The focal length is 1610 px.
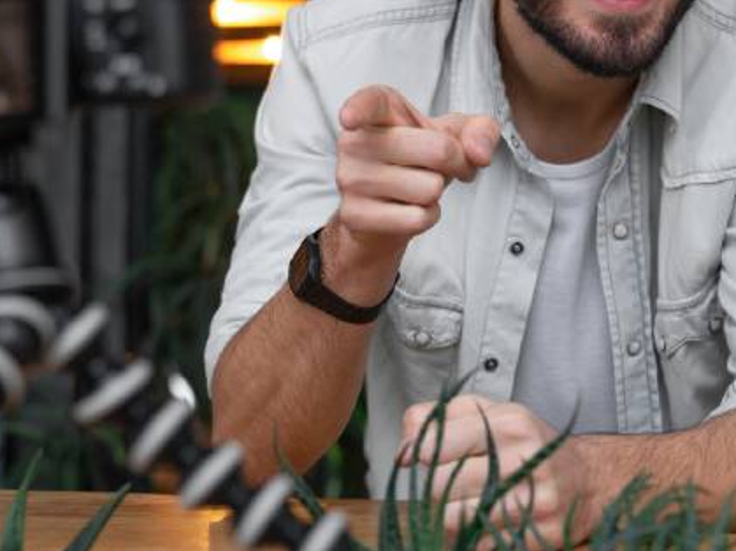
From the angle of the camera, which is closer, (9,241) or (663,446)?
(9,241)

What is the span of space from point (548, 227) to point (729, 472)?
420 millimetres

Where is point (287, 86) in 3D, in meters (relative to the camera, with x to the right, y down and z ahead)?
(-0.08, -0.18, 1.51)

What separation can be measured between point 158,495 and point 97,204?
187cm

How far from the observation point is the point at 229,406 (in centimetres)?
129

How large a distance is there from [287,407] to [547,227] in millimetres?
346

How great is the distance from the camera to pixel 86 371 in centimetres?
56

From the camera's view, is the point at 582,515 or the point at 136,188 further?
the point at 136,188

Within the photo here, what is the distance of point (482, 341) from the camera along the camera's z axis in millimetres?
1472

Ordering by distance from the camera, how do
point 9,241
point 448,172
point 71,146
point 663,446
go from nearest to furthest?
point 9,241, point 448,172, point 663,446, point 71,146

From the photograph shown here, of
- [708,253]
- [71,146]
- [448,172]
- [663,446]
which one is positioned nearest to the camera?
[448,172]

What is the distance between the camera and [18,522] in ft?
2.33

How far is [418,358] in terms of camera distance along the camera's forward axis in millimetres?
1493

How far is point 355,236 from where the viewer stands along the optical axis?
109 cm

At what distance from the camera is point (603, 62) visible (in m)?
1.34

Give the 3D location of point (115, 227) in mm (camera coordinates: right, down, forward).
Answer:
(-468, -89, 2961)

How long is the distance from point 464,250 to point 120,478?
53.2 inches

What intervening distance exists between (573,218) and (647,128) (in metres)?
0.11

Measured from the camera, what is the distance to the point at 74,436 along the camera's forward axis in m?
2.28

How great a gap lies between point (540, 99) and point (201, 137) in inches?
54.3

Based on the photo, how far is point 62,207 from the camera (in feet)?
9.54

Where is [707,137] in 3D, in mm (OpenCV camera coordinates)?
(290, -118, 1379)

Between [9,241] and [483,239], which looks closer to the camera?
[9,241]
